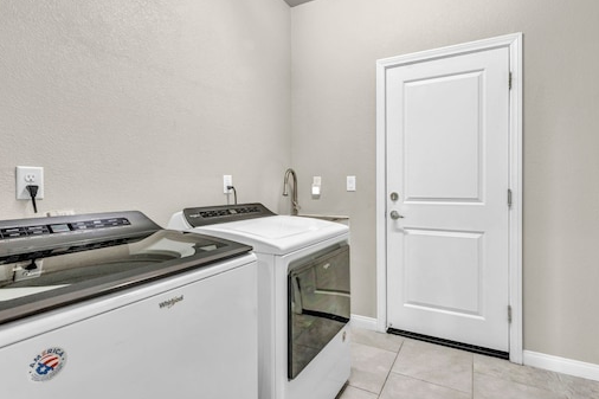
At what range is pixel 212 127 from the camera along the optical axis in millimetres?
2014

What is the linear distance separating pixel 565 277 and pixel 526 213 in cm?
43

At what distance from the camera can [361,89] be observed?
2.50 metres

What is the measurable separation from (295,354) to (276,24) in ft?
7.98

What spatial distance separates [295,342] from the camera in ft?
4.39

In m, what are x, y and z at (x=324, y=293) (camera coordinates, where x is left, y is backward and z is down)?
(-0.13, -1.57, 0.45)

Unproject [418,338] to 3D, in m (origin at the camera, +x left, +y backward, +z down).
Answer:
(-0.88, -2.35, 1.02)

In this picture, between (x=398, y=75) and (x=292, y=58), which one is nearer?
(x=398, y=75)

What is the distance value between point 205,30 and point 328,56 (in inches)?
42.7

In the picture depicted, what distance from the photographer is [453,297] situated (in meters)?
2.22

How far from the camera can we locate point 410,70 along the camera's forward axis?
90.3 inches

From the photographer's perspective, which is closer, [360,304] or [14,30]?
[14,30]

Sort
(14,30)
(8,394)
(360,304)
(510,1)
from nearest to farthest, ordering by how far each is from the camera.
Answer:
(8,394)
(14,30)
(510,1)
(360,304)

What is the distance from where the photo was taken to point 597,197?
1.76 meters

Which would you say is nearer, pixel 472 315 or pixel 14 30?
pixel 14 30

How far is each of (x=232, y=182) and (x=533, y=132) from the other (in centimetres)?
195

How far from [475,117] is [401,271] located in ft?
4.00

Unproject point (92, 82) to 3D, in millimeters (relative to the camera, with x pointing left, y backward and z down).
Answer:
(886, -1425, -509)

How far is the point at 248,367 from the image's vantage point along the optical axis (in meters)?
1.14

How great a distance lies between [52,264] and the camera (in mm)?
945

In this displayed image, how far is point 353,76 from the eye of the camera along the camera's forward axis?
2.53m

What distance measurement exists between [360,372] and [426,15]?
2460mm

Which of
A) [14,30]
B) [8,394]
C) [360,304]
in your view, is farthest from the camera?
[360,304]
